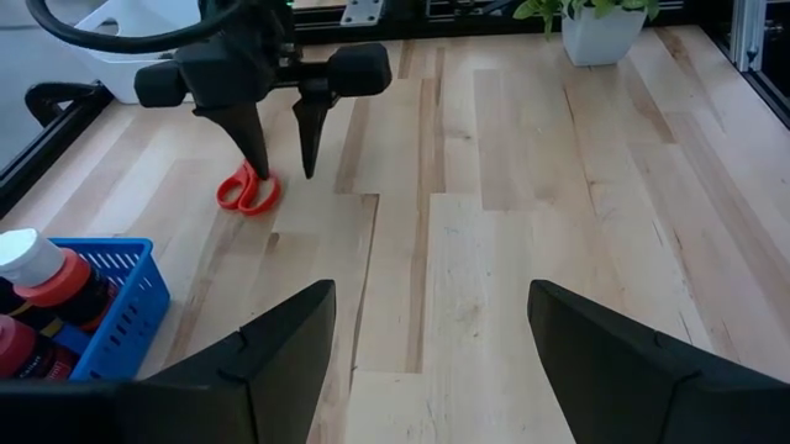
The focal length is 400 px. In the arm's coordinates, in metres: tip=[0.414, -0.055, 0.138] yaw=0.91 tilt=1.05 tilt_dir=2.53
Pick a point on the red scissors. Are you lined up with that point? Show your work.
Red scissors: pixel (245, 179)
Where the gripper would land if lowered vertically: (440, 433)
Offset right in the image ~ -0.167 m
Offset up in the image ~ 0.218 m
Image right, in the arm's axes = (cos(yaw), sin(yaw)) = (cos(0.91), sin(0.91)) = (0.614, 0.790)
Image up, in the arm's axes = (-sin(yaw), cos(yaw)) = (-0.790, 0.614)
Move = offset right * image right + offset up * image up = -0.167 * (0.614, 0.790) + 0.218 * (-0.790, 0.614) = (-0.275, 0.002) m
New position = tip + move = (0.414, -0.055) + (-0.275, 0.002) = (0.139, -0.053) m
Length of the move = sqrt((-0.275)**2 + 0.002**2) = 0.275 m
Lined up (within 0.02 m)? 0.275 >= 0.02, so no
